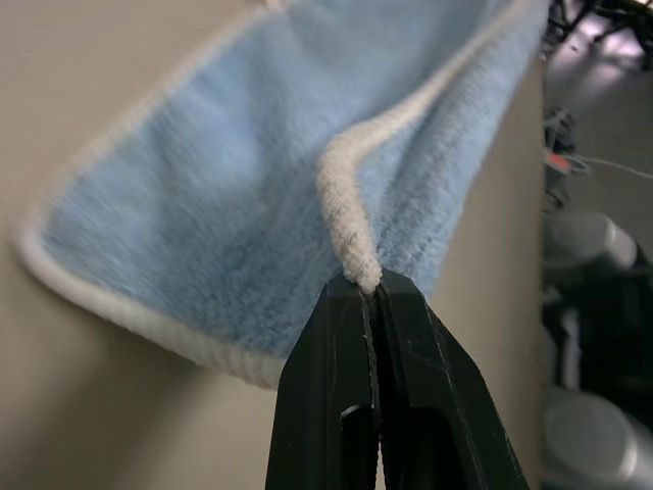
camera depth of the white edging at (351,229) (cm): 9.3
